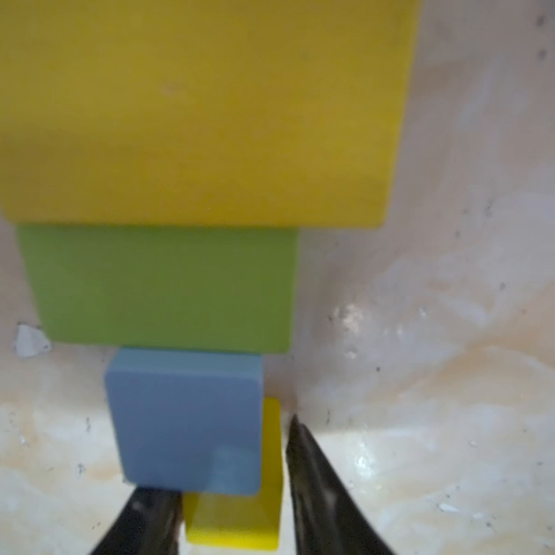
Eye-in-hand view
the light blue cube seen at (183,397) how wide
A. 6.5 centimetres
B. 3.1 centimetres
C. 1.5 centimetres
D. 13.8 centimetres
B
